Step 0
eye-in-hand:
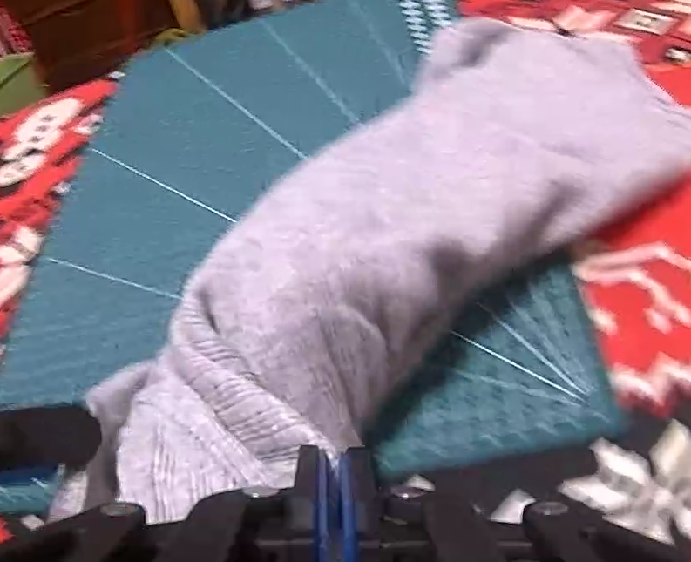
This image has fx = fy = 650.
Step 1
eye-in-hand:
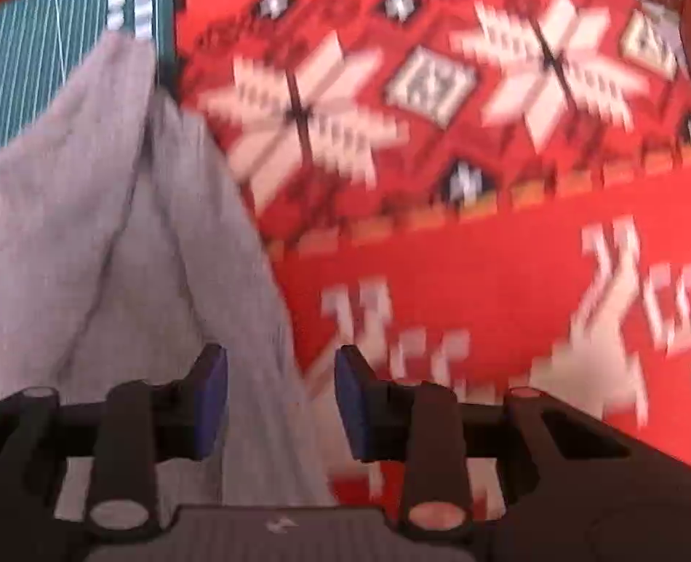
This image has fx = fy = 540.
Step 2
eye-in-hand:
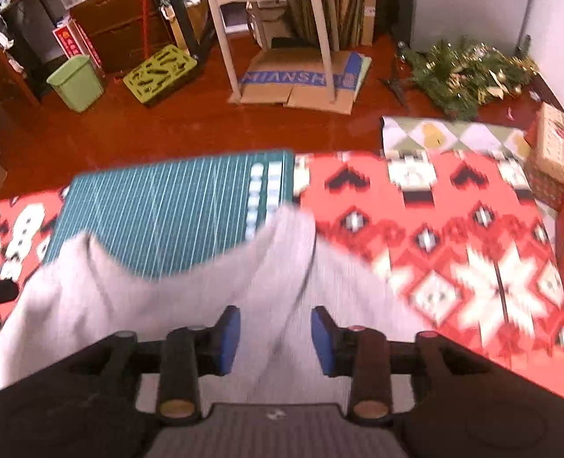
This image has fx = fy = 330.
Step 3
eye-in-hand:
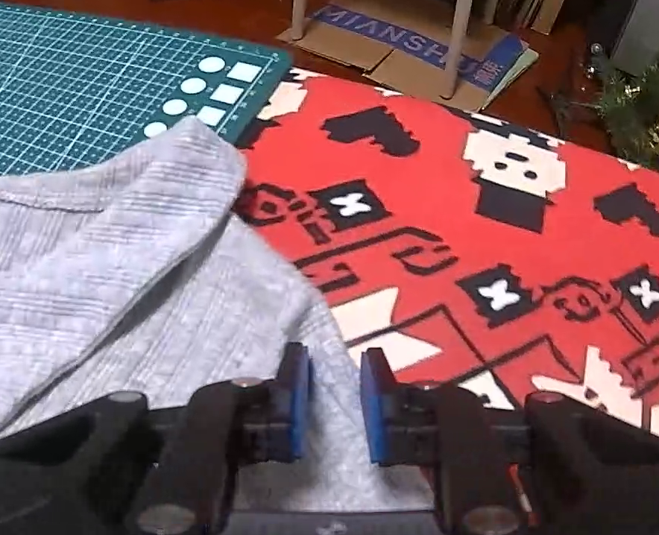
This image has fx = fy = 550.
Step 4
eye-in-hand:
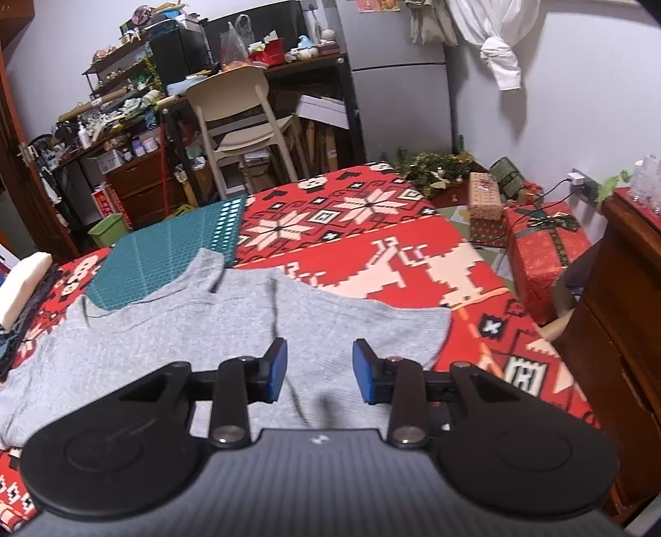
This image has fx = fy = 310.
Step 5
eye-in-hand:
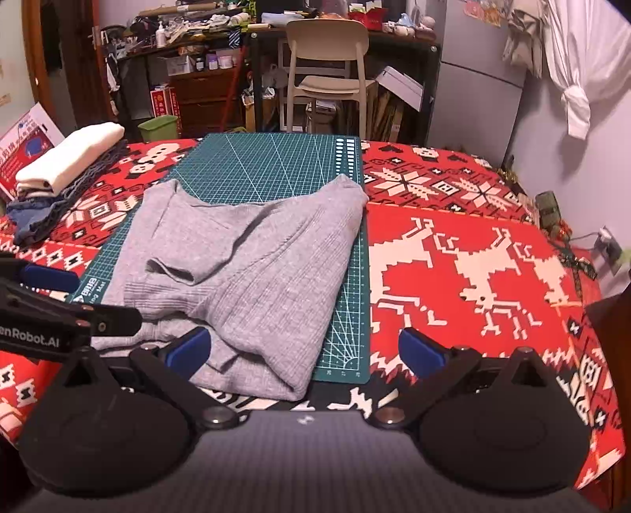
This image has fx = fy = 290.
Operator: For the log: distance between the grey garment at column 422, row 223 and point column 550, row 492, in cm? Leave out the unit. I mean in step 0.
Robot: 11.0
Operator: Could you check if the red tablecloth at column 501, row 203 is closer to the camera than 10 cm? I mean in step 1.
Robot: no
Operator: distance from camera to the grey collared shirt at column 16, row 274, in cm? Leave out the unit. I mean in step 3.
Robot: 17.1
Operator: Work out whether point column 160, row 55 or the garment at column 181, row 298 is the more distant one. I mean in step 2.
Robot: point column 160, row 55
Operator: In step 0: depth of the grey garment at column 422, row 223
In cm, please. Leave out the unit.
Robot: 24.7
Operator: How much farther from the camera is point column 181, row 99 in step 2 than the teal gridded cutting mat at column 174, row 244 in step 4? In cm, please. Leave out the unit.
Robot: 82.3
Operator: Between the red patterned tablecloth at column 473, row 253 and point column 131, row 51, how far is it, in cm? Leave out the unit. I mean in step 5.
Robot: 235.6
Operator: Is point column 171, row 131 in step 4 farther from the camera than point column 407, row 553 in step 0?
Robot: yes
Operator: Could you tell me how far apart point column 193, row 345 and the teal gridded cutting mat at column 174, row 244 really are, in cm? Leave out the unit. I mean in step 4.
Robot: 25.0
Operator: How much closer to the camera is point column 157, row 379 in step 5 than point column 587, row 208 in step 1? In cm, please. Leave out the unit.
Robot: 15.4
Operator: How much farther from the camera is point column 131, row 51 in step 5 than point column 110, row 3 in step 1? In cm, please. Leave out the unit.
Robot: 115.4
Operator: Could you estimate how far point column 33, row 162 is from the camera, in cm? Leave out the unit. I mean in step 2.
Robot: 131.9
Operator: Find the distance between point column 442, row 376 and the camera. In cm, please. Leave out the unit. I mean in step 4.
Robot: 8.3
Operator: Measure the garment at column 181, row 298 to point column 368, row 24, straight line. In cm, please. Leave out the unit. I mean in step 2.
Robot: 140.2
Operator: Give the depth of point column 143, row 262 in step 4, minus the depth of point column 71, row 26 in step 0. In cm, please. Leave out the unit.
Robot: -131.7
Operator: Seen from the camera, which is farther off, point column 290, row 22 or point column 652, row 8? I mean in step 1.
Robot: point column 652, row 8
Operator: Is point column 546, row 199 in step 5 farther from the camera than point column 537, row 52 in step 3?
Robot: no
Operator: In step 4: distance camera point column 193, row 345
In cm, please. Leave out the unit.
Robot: 26.6
